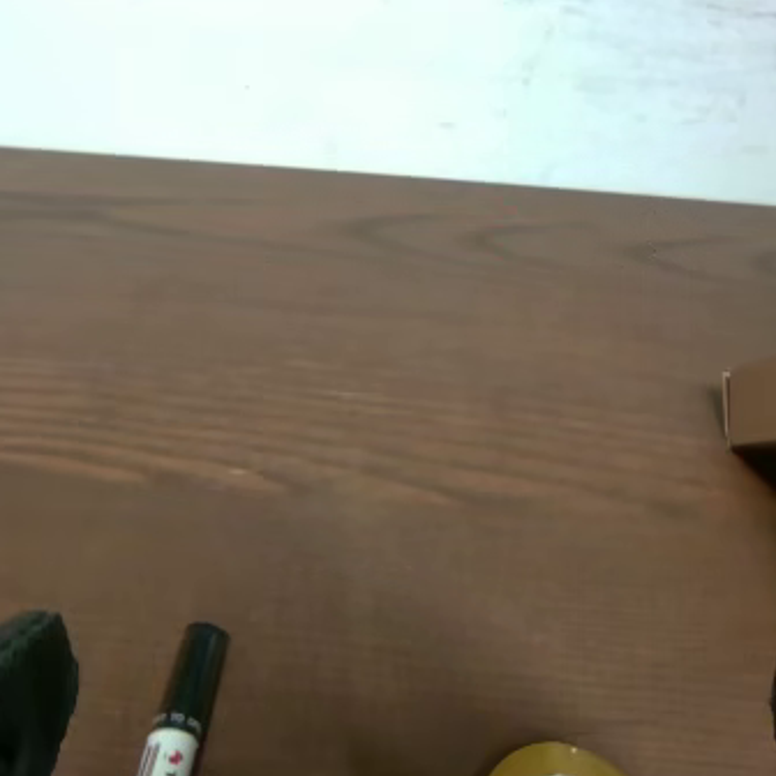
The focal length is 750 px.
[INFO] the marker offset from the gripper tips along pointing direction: 8.3 cm
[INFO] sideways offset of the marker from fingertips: left 7.3 cm
